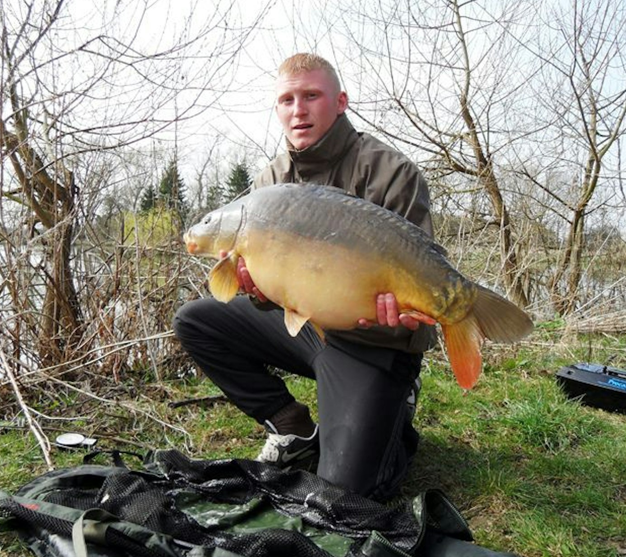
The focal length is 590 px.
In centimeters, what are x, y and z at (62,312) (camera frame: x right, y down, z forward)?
(-130, 18, 305)

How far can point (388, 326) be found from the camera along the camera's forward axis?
169cm

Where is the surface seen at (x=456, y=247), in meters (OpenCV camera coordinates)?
(1.11, -0.24, 4.56)

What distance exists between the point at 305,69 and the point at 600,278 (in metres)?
5.51

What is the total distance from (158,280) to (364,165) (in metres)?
1.72

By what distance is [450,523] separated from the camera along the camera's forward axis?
136 centimetres

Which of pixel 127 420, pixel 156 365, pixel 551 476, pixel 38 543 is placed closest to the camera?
pixel 38 543

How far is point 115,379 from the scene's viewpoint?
282 centimetres

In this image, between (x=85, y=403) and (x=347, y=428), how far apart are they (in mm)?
1326

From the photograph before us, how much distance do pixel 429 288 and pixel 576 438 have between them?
1156mm

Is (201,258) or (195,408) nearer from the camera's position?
(195,408)

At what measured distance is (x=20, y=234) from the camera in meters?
2.94

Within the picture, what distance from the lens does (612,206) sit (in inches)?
246

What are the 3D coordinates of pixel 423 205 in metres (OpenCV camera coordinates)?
(0.35, -0.23, 1.88)

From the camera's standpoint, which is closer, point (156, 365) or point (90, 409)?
point (90, 409)

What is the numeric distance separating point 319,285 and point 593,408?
1.62 meters

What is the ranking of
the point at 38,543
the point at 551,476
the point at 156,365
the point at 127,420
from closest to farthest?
the point at 38,543 < the point at 551,476 < the point at 127,420 < the point at 156,365

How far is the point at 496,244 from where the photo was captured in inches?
189

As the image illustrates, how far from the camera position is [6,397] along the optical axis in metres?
2.56

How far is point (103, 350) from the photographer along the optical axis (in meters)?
2.93

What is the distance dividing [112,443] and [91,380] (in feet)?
2.29

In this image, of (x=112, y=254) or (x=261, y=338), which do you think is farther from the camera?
(x=112, y=254)

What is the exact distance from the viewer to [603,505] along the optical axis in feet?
5.55
